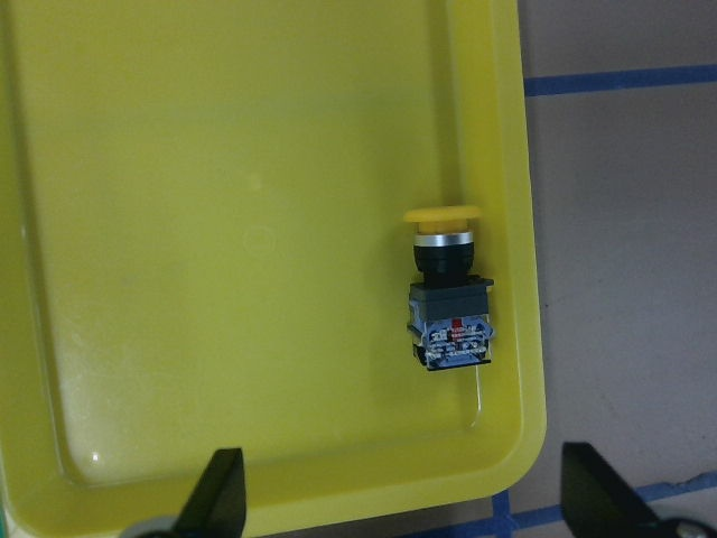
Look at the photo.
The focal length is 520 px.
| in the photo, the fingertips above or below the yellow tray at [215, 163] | Below |
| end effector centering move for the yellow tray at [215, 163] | Left 3.3 inches, then up 3.9 inches |
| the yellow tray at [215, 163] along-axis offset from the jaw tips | 4.2 inches |
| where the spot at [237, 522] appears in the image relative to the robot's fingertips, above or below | Below |
